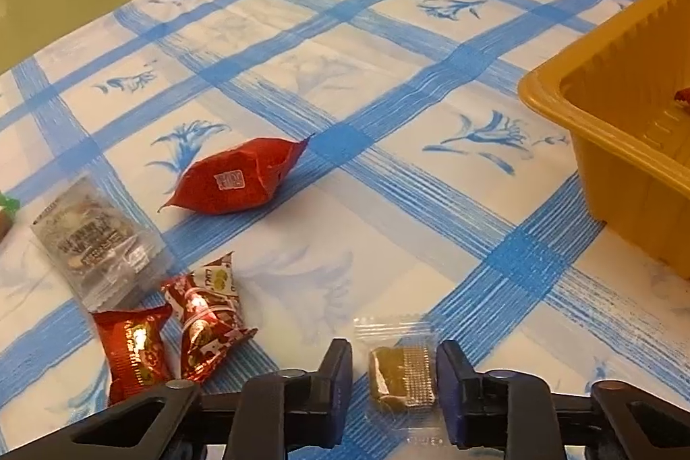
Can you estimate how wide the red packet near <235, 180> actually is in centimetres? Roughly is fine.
around 3 centimetres
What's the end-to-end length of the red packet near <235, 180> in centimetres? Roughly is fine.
around 6 centimetres
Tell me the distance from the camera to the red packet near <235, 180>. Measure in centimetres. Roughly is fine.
around 21 centimetres
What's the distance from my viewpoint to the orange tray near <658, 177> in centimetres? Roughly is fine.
around 14 centimetres
